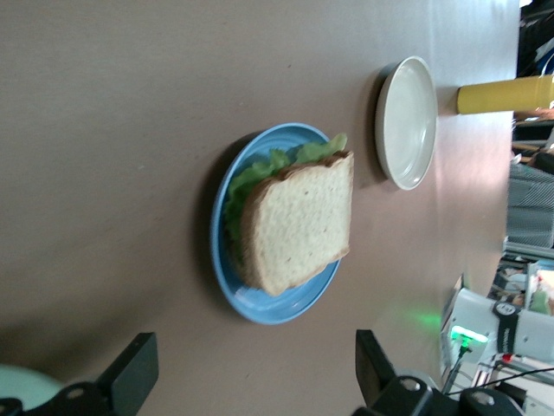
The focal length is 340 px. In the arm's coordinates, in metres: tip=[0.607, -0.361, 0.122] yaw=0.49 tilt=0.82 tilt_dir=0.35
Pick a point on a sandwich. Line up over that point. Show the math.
Sandwich: pixel (299, 220)
Going straight down, the gripper lands at: (139, 272)
Offset right in the image ≈ 0.133 m
Offset up in the image ≈ 0.024 m
Image right, in the arm's axes = (cos(yaw), sin(yaw)) = (cos(0.49), sin(0.49)) = (0.882, 0.471)
Image up, in the arm's axes = (-sin(yaw), cos(yaw)) = (-0.471, 0.882)
Move = offset right × image right + offset up × image up = 0.133 × (0.882, 0.471) + 0.024 × (-0.471, 0.882) = (0.106, 0.084) m
Goal = tip + move = (0.607, -0.361) + (0.106, 0.084) = (0.713, -0.277) m
Length of the move = √(0.106² + 0.084²) = 0.135 m
Lined up before moving (within 0.02 m)? 0.135 ≥ 0.02, so no
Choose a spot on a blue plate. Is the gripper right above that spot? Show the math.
Blue plate: pixel (286, 308)
Going straight down, the gripper lands at: (139, 272)
Offset right in the image ≈ 0.148 m
Offset up in the image ≈ -0.081 m
Image right, in the arm's axes = (cos(yaw), sin(yaw)) = (cos(0.49), sin(0.49)) = (0.882, 0.471)
Image up, in the arm's axes = (-sin(yaw), cos(yaw)) = (-0.471, 0.882)
Move = offset right × image right + offset up × image up = 0.148 × (0.882, 0.471) + (-0.081) × (-0.471, 0.882) = (0.169, -0.002) m
Goal = tip + move = (0.607, -0.361) + (0.169, -0.002) = (0.776, -0.363) m
Length of the move = √(0.169² + (-0.002)²) = 0.169 m
Lined up (within 0.02 m)? 0.169 ≥ 0.02, so no
